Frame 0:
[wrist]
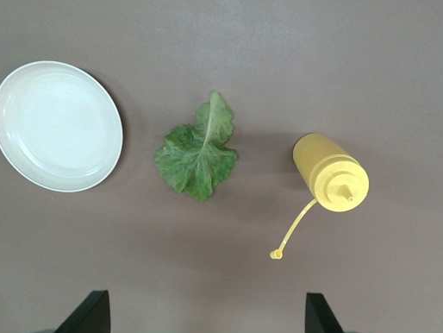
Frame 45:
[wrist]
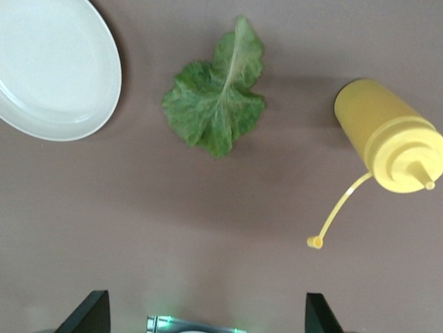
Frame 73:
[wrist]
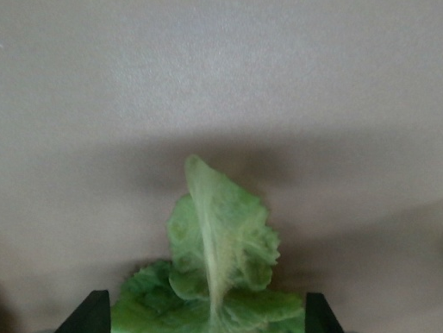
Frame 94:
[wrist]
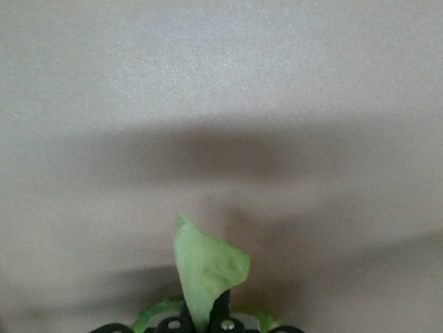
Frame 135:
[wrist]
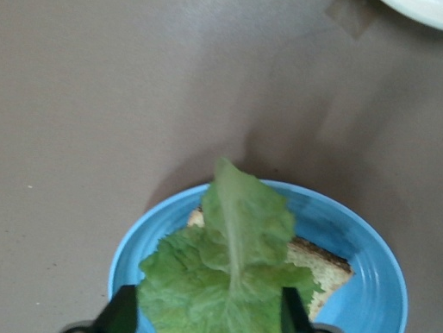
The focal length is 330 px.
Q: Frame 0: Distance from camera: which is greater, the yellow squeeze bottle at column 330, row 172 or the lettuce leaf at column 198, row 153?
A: lettuce leaf
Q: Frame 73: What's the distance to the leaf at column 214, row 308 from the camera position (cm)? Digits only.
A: 17.5
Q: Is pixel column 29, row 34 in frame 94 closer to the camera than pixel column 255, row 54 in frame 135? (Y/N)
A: Y
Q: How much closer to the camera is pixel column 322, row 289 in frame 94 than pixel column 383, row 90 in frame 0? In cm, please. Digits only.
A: 32.0
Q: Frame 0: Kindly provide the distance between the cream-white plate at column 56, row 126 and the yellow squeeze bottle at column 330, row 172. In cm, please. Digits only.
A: 42.1
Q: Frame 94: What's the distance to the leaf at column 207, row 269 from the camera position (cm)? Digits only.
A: 14.6
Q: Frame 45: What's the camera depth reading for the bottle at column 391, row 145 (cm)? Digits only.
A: 27.1
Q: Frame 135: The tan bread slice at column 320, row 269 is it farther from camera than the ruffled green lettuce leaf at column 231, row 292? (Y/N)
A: Y
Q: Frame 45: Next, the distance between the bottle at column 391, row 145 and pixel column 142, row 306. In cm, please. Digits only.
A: 54.3
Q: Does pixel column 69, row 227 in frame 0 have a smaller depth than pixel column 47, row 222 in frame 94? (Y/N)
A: N
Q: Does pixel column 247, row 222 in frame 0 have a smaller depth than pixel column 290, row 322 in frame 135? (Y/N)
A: N
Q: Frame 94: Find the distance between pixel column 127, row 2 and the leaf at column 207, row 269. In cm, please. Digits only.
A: 12.5
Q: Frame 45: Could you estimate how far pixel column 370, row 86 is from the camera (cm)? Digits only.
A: 37.5
